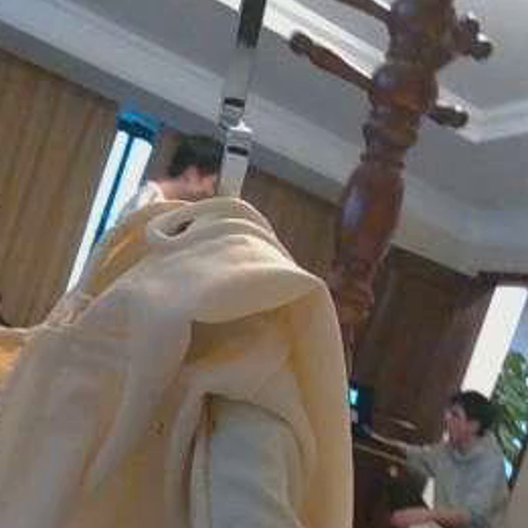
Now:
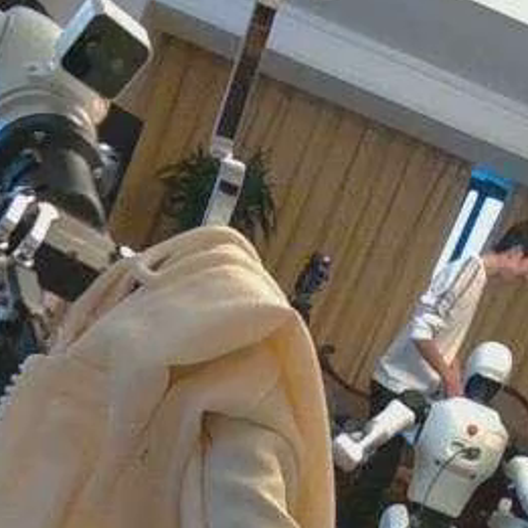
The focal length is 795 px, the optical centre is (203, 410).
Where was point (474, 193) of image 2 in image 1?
[122, 134]
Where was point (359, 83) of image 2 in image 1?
out of view
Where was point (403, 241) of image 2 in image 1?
[59, 183]
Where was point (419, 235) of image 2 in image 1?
[75, 176]
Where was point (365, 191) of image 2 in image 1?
[15, 130]
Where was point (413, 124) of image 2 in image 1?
[58, 62]
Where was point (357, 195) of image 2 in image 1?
[7, 135]
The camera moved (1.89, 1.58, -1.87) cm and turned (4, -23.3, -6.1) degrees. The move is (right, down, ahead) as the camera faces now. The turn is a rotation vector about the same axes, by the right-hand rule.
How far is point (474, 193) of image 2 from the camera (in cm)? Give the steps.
Same point in image 1: (122, 134)
Lens distortion: small
Corrected for the turn = (122, 134) rotated by (-4, 23.3, 6.1) degrees = (480, 194)
Disparity in x = 480 - 474 = 6 px, too small to triangulate
Depth by eye ≈ 495.4 cm
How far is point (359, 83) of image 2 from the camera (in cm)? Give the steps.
Same point in image 1: out of view, so can't triangulate
Depth by eye ≈ 425.5 cm
